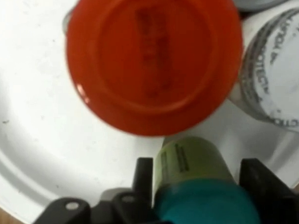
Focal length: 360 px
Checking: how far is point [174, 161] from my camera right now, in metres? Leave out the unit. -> 0.164
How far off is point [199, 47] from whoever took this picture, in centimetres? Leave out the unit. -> 8.6
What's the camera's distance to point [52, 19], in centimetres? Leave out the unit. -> 18.6
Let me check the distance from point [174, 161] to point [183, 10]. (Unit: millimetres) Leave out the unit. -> 92
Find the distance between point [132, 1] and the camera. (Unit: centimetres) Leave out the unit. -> 8.3
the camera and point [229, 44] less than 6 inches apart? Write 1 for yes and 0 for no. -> 1
